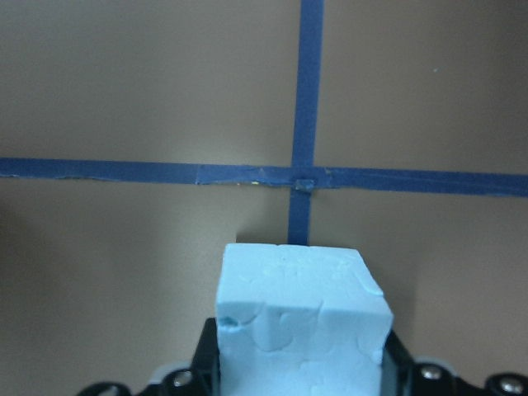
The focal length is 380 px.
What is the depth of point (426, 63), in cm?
16.7
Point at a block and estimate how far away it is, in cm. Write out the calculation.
Position in the image: (305, 315)
Opposite edges: (217, 319), (392, 319)
Apparent size = 392 − 217 = 175 px
Actual size ≈ 5.9 cm
Depth = focal length × actual size / apparent size = 380 × 5.9 / 175 = 12.8 cm
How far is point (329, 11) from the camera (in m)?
0.168
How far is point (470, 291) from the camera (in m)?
0.178
